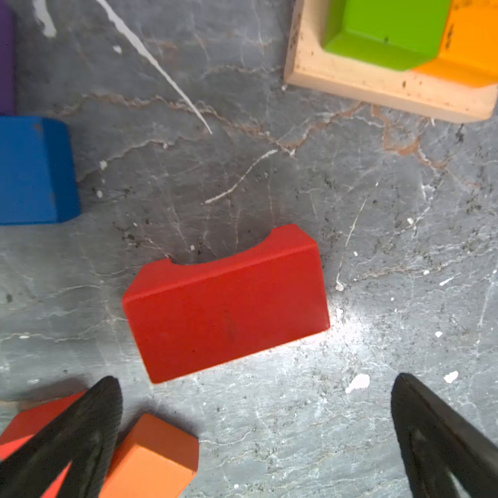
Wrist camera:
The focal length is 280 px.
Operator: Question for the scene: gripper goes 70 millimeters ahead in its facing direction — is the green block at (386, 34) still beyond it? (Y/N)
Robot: N
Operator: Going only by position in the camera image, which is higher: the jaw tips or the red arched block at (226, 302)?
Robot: The red arched block at (226, 302) is higher in the camera image.
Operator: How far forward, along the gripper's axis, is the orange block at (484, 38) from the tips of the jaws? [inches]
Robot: Roughly 1.3 inches ahead of the tips.
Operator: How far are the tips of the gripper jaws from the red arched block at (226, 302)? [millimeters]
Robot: 34 millimeters in a straight line.
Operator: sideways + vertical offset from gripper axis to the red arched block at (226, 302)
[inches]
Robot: Move the gripper 0.3 inches to the left and 1.3 inches up.
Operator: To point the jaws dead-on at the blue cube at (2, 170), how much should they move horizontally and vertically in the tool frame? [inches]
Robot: In the gripper's frame, pointing the fingers straight at the blue cube at (2, 170) calls for a shift of 2.8 inches to the left and 2.6 inches up.
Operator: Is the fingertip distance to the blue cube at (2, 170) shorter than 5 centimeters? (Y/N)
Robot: N
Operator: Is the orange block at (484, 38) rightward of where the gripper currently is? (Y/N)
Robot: Y
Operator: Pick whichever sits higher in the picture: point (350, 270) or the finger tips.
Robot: Point (350, 270) is higher in the picture.
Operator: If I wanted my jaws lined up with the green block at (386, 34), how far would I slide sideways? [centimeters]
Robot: Should be 3.6 centimeters to the right.
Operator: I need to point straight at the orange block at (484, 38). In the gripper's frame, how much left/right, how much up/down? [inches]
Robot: The alignment correction needed for the orange block at (484, 38) in the gripper frame is 2.6 inches to the right and 3.9 inches up.
